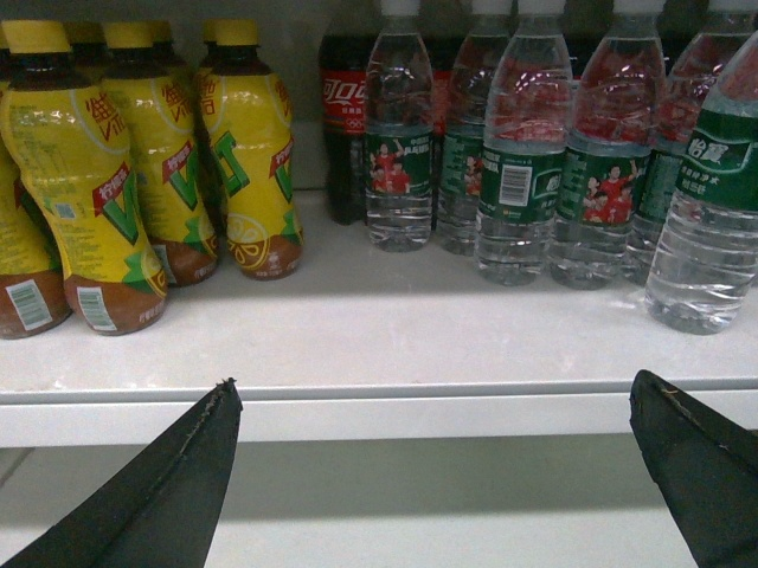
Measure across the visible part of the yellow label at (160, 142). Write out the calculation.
True size ≈ 13.0 cm
Opposite edges: (141, 80), (192, 246)
Size in pixels = √((192 − 141)² + (246 − 80)²) = 174 px
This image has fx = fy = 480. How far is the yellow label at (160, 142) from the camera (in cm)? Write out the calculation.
Distance = focal length × true size / size in pixels = 480 × 13.0 / 174 = 35.9 cm
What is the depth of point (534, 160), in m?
0.358
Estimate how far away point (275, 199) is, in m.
0.392
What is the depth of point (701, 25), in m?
0.331
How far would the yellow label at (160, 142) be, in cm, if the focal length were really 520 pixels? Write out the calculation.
Distance = focal length × true size / size in pixels = 520 × 13.0 / 174 = 38.9 cm
